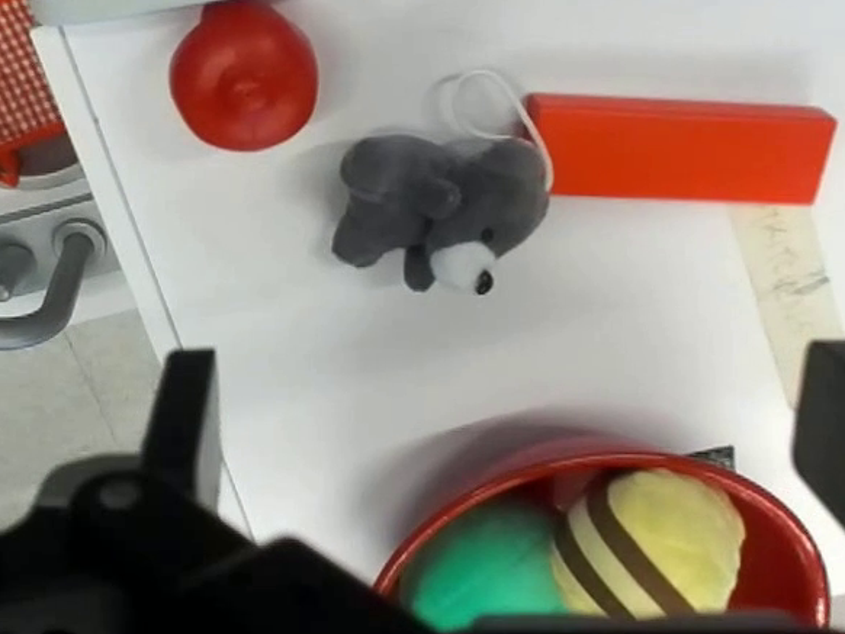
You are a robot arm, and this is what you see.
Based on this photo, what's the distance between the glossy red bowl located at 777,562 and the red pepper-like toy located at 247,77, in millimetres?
The distance is about 245 millimetres.

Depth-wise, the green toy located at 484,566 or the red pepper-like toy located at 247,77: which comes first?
Looks like the red pepper-like toy.

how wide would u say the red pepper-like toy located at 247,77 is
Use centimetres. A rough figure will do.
I'd put it at 4 centimetres.

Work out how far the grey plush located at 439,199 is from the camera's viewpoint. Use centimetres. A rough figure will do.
Approximately 30 centimetres.

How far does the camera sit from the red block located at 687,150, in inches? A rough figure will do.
Around 13 inches.

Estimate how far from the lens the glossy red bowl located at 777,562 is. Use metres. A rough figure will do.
0.36 metres or so.

